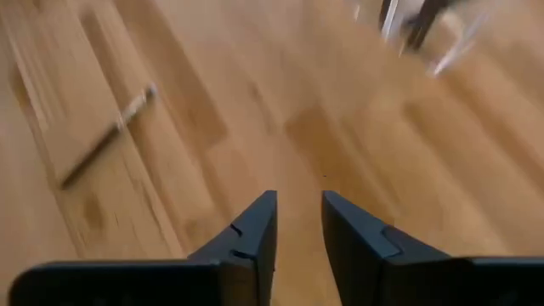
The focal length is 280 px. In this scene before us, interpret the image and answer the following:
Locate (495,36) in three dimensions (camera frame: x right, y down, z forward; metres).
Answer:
(0.184, -0.100, 0.234)

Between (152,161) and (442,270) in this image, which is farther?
(152,161)

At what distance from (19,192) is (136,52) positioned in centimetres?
18.6

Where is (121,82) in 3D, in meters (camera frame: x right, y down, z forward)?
(-0.163, -0.075, 0.289)

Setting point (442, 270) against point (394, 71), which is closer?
point (442, 270)

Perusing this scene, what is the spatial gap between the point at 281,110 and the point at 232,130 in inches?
1.93

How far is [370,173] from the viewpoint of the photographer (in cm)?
22.8

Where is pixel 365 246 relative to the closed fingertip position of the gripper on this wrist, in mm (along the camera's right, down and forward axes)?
(10, 4, -43)

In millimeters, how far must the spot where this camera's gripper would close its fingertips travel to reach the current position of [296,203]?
126

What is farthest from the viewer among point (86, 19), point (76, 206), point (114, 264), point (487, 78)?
point (86, 19)

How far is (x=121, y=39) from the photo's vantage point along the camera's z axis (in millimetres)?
301

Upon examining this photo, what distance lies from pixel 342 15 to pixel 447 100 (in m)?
0.12

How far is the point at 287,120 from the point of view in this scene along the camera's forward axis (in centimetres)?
25.0

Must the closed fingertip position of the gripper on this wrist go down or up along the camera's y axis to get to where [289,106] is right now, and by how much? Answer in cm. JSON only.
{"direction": "up", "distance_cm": 6.2}

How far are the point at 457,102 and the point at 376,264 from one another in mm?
219

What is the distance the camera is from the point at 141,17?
30.3 centimetres

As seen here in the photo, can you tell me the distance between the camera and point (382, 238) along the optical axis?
0.224 feet

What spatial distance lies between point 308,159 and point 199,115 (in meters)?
0.11

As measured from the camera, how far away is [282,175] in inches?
9.45

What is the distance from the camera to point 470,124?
22.3 cm

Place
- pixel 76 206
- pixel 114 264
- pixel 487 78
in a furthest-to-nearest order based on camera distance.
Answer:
1. pixel 76 206
2. pixel 487 78
3. pixel 114 264

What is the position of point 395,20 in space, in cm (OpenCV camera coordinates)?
(10.6, -12.1, 24.9)

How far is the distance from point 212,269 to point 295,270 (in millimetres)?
204

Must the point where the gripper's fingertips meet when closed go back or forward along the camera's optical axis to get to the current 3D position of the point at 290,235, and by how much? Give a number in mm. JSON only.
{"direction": "forward", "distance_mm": 119}

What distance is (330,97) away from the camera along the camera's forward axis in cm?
24.7

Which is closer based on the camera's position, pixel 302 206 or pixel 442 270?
pixel 442 270

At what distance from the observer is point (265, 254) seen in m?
0.07
